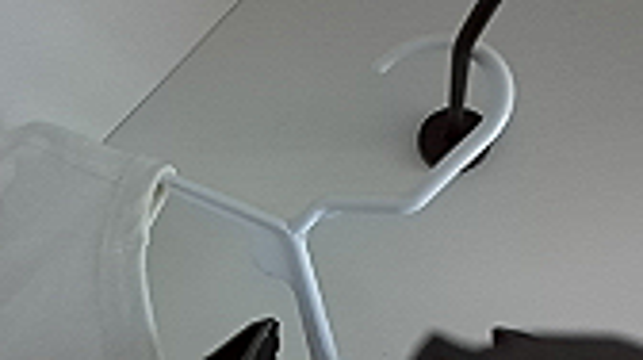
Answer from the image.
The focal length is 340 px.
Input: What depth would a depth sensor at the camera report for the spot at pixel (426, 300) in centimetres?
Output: 21.7 cm
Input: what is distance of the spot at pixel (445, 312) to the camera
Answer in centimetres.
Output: 21.3 cm
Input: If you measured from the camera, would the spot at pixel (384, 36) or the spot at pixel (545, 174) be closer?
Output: the spot at pixel (545, 174)
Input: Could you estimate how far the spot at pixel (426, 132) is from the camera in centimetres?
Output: 23.7 cm
